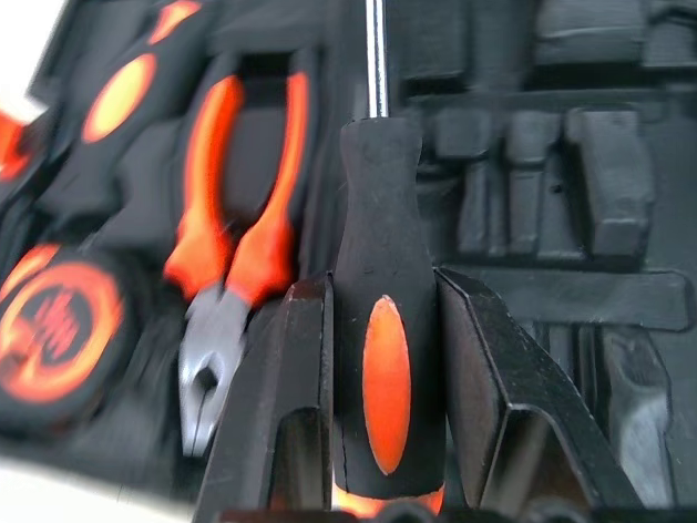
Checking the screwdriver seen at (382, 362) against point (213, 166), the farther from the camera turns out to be point (213, 166).
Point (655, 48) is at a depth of 15.1 cm.
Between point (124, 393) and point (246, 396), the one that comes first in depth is point (246, 396).
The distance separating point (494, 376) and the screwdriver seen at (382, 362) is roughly 2.2 cm.
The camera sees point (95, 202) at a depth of 16.6 cm.
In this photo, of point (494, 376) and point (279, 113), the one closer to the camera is point (494, 376).
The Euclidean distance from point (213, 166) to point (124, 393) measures 8.4 cm.
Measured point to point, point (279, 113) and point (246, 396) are 13.3 cm apart.
